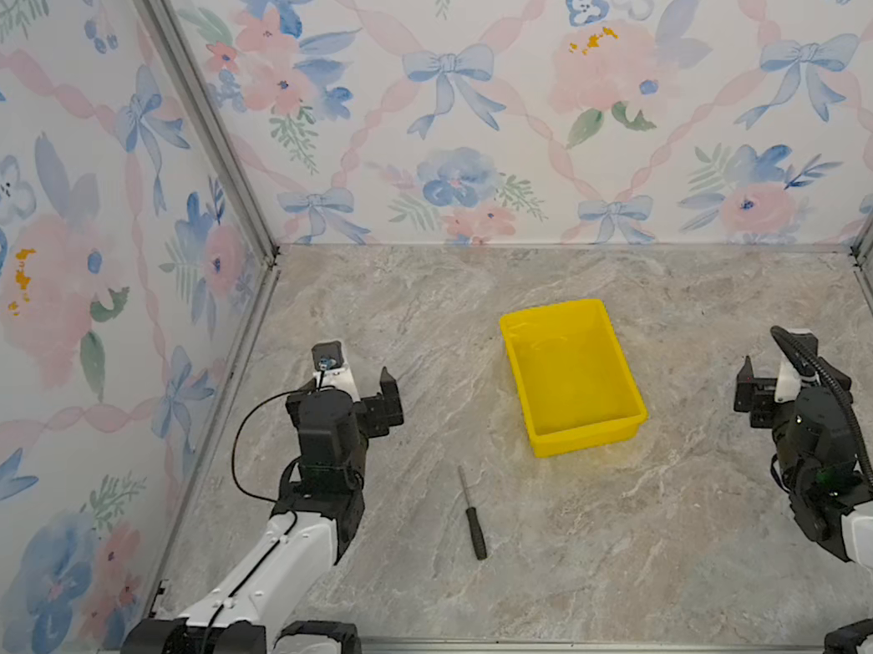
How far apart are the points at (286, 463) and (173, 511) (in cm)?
19.0
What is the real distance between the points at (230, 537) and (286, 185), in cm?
61.6
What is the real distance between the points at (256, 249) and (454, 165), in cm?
44.1
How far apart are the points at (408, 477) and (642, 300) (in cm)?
52.0
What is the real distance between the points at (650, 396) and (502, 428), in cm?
24.7
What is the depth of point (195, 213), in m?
1.02
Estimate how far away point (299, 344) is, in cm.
109.1
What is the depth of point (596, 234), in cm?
124.6
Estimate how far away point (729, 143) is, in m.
1.08
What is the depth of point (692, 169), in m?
1.13
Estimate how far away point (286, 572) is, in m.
0.53
